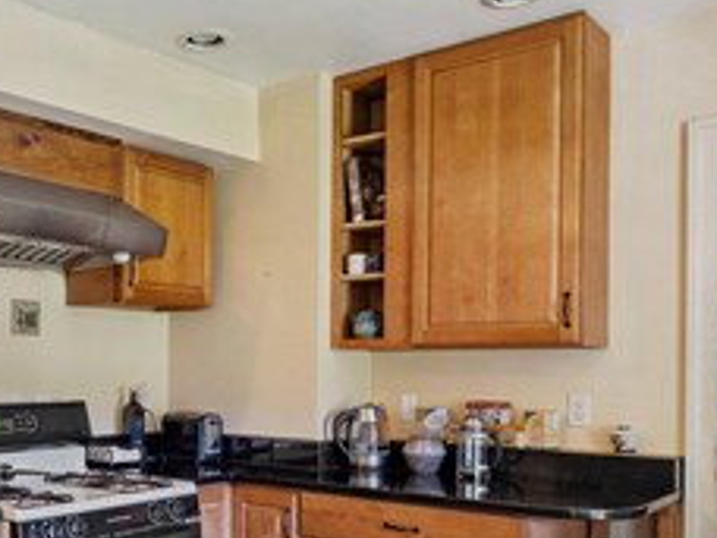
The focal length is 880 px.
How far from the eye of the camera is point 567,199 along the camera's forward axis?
3105 mm

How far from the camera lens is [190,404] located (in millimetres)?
3660

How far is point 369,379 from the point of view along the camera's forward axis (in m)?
3.68

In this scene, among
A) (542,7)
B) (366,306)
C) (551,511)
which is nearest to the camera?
(551,511)

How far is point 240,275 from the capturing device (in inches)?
142

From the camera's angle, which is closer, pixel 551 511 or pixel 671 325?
pixel 551 511

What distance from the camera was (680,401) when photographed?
3.11 metres

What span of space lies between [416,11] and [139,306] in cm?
147

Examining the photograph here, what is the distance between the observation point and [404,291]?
3349 mm

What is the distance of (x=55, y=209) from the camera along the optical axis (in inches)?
108

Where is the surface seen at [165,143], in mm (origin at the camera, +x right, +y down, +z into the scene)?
(-739, -468, 3303)

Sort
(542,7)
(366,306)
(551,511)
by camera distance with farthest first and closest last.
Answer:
1. (366,306)
2. (542,7)
3. (551,511)

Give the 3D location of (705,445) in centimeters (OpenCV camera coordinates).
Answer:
(104, 57, 305)

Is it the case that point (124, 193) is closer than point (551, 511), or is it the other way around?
point (551, 511)

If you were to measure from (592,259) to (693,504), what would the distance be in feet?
2.74

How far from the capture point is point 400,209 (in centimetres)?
340

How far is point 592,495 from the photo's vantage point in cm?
303

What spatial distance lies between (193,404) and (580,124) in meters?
1.78

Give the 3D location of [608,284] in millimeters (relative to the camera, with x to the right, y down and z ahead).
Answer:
(796, 74, 3265)

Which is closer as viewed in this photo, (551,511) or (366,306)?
(551,511)

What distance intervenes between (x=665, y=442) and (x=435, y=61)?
1.49m

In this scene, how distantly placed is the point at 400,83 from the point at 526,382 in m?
1.17

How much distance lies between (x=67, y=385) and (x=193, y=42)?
1.36m
